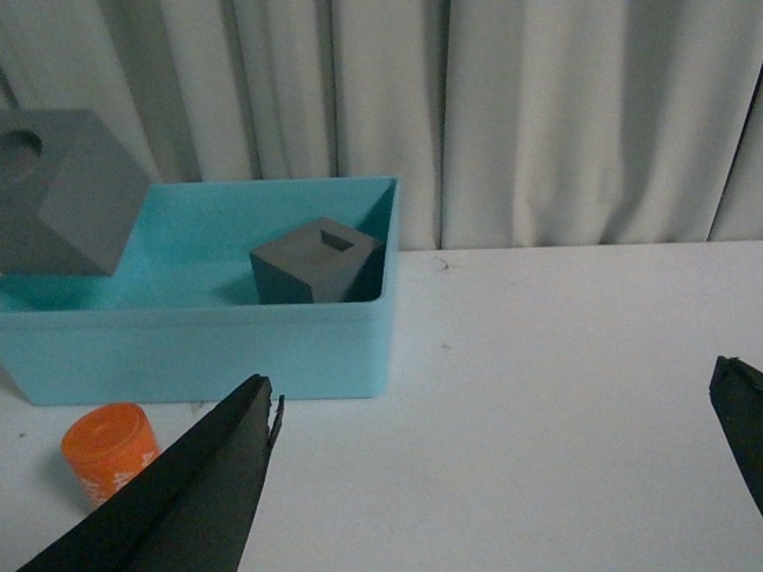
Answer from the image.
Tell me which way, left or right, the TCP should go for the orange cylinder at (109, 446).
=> left
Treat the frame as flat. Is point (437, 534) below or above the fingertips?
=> below
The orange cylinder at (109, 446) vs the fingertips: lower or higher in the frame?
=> lower
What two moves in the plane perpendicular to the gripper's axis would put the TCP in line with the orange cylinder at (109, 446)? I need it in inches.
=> 7.5 in left, 7.2 in down
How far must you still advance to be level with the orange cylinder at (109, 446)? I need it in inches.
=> 5.5 in
